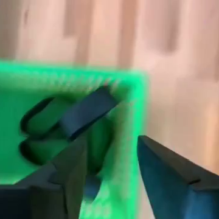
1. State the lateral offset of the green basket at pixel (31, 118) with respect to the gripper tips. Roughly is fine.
71 millimeters to the left
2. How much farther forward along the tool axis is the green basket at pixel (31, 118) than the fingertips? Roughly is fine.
73 millimeters
